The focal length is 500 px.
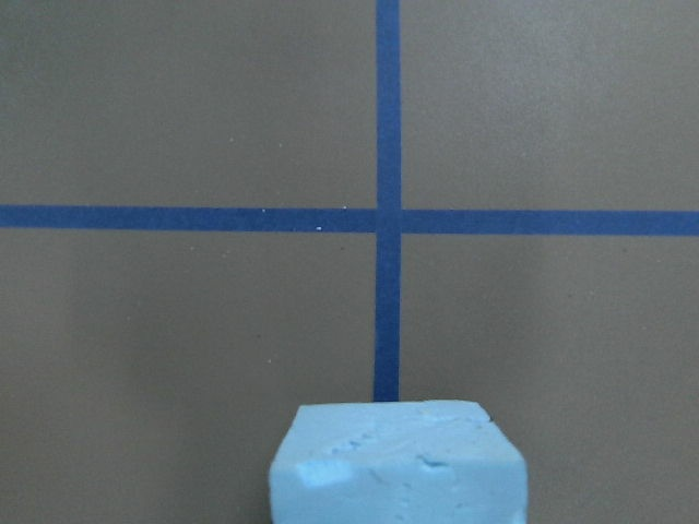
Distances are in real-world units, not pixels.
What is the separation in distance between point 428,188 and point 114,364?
0.146 meters

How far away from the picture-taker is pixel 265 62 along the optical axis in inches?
8.34

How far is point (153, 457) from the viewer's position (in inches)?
7.92

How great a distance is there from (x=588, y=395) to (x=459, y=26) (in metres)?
0.157

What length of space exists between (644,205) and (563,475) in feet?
0.361

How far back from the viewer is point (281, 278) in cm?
20.4

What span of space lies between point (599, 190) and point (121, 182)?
195 mm

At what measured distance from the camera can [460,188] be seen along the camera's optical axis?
0.669 ft

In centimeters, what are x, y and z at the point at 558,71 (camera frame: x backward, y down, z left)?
(-20.6, -7.7, -8.5)

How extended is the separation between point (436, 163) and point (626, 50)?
3.55 inches

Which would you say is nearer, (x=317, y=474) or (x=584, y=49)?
(x=317, y=474)

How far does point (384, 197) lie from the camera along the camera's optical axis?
205 mm

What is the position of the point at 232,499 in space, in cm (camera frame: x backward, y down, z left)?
(-19.8, 9.4, 4.6)

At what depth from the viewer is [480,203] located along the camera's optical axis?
0.203 metres

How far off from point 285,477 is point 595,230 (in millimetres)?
151

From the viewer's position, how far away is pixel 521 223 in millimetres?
201

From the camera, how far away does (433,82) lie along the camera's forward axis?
0.208 meters

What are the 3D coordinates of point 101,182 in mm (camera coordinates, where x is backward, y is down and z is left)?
(-211, -32, 104)

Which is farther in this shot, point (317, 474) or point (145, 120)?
point (145, 120)

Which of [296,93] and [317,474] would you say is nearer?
[317,474]

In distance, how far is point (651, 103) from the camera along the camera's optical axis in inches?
7.97
